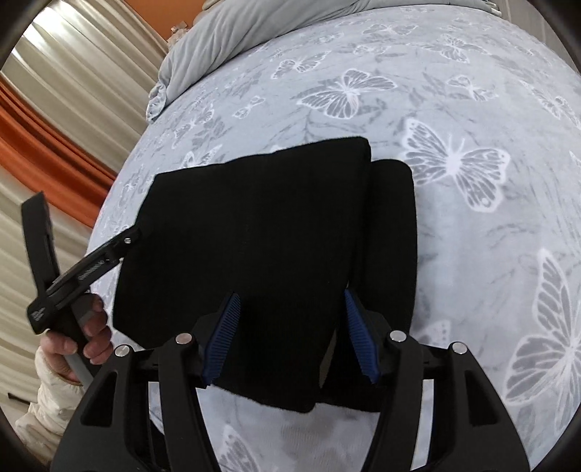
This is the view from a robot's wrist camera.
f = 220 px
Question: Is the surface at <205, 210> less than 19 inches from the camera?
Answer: yes

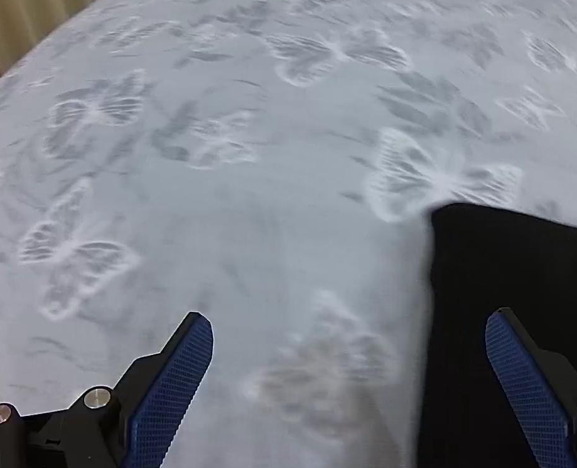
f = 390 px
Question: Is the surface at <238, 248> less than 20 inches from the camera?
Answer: yes

